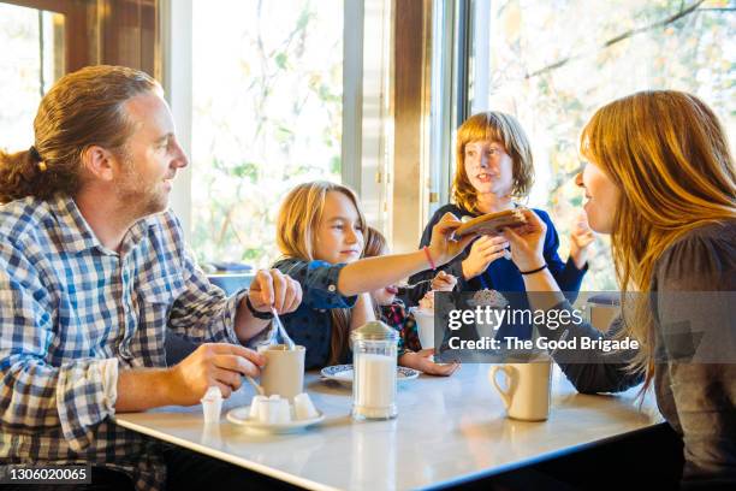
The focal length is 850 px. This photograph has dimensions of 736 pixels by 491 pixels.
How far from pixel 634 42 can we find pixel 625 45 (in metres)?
0.03

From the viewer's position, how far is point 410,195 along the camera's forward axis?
10.4ft

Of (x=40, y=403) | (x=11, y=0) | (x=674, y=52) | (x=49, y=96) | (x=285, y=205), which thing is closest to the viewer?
(x=40, y=403)

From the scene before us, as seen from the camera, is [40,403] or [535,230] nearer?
[40,403]

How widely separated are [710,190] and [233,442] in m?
0.83

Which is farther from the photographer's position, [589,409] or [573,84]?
[573,84]

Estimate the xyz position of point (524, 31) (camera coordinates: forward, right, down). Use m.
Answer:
(2.95, 0.54, -0.74)

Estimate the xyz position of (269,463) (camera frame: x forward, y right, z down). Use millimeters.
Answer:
(1113, -128, 285)

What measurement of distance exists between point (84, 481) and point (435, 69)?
7.09 ft

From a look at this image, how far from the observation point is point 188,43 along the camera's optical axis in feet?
11.3

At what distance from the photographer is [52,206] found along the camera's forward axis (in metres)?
1.60

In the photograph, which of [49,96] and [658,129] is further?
[49,96]

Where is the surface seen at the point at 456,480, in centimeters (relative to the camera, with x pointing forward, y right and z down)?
(106, 11, 29)

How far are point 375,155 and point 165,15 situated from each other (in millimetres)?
1013

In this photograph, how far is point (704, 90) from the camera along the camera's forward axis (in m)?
2.46

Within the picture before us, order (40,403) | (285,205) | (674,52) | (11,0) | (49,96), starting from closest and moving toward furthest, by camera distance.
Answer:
(40,403) < (49,96) < (285,205) < (674,52) < (11,0)

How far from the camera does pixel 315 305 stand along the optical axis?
1836 millimetres

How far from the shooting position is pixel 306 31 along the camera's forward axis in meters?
3.46

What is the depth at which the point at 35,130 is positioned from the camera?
172 centimetres

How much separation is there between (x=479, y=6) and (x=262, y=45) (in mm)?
960

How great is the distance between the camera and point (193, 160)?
11.5ft

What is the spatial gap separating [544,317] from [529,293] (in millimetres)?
80

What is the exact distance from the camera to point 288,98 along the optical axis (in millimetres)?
3537
